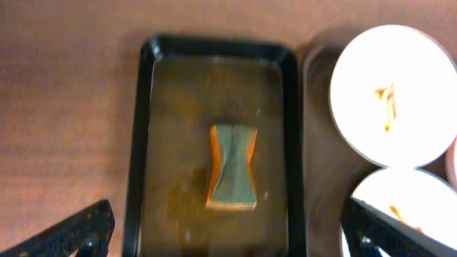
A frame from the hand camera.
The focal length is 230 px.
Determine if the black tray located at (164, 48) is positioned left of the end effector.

Yes

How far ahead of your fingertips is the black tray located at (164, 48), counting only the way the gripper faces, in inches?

Something like 9.5 in.

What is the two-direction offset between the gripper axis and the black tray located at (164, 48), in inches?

The gripper should go 3.2 in to the left and 1.3 in up.

